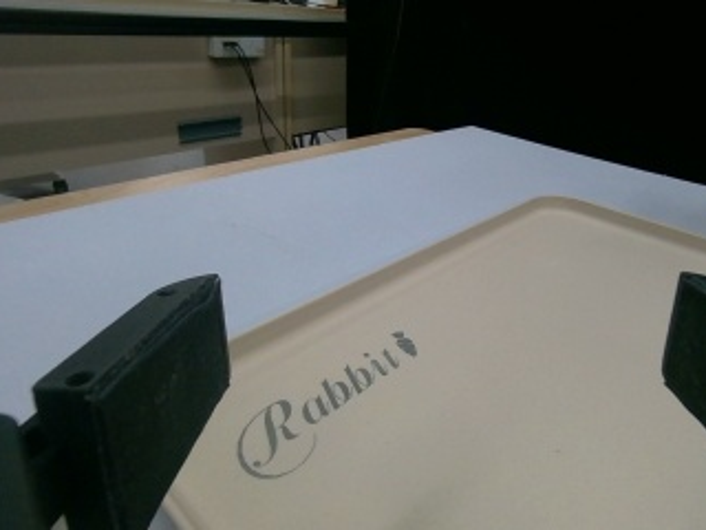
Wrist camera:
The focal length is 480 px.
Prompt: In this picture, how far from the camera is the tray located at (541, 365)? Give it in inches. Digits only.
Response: 8.9

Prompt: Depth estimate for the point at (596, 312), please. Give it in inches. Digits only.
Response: 10.5

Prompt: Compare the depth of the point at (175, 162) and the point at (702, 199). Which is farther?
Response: point at (175, 162)

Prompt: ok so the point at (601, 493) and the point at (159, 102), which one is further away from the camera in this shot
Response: point at (159, 102)

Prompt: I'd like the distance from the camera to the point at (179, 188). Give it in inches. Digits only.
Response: 16.3

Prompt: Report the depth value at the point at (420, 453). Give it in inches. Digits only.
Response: 7.1

